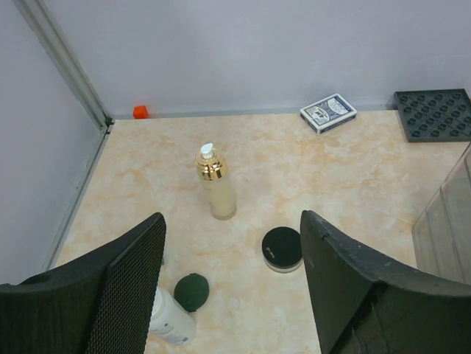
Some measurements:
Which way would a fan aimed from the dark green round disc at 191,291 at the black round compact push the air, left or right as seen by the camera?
right

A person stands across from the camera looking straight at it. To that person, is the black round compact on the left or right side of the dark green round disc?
left

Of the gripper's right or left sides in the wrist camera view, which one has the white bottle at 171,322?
left

